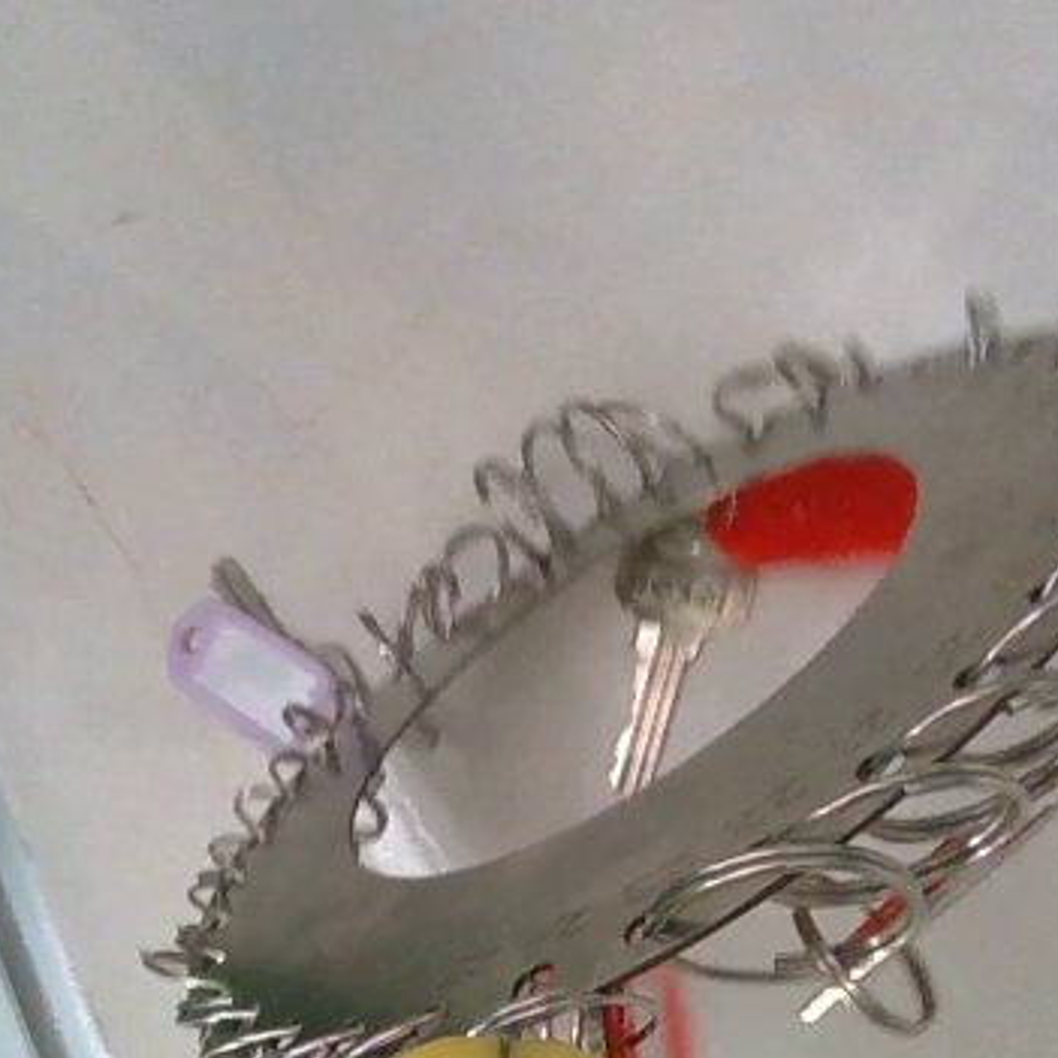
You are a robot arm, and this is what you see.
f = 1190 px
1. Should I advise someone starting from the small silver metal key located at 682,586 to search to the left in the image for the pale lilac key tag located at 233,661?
yes
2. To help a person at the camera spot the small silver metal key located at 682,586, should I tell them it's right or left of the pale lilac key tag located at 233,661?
right
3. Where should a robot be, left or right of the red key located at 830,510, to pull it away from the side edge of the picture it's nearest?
left
